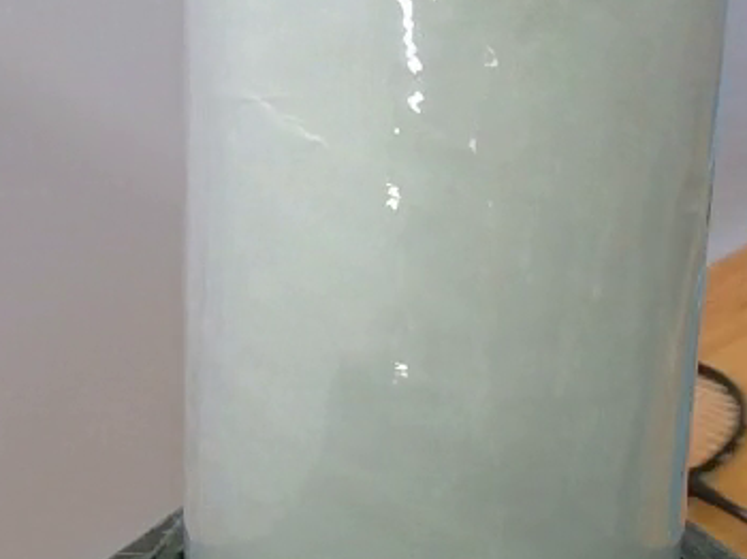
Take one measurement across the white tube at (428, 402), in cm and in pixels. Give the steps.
Real size: about 5.4 cm
Edge pixels: (189, 402), (686, 404)
Size in the image = sqrt((686 - 189)^2 + (404 - 402)^2) = 497 px
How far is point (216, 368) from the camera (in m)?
0.096
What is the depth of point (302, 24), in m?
0.085
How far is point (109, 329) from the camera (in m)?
0.644
